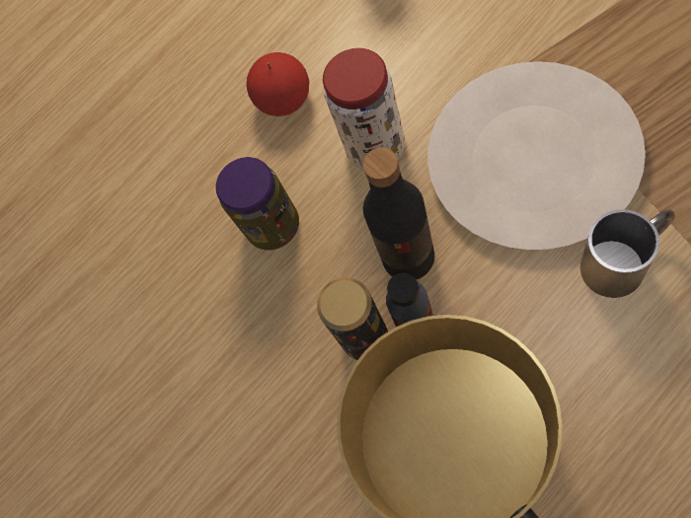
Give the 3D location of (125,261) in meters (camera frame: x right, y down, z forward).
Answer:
(-0.268, 0.004, 0.946)

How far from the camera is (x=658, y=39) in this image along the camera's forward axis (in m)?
0.92

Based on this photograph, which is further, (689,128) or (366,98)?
(689,128)

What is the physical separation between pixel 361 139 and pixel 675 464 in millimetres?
457

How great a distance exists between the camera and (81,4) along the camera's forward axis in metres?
1.10

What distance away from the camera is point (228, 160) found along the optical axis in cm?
97.0

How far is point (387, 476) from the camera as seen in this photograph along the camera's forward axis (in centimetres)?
80.0

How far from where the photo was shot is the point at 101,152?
3.311 ft

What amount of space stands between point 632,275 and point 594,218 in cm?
10.3

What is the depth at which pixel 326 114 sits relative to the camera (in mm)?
967

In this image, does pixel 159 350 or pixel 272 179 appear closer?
pixel 272 179

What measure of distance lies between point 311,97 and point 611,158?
0.37m

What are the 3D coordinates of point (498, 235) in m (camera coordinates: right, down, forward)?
(0.167, -0.026, 0.855)

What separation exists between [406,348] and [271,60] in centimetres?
38.2

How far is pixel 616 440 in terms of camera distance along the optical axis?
0.78 metres

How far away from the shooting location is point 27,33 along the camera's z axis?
3.622 feet

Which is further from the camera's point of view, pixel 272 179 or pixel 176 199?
pixel 176 199
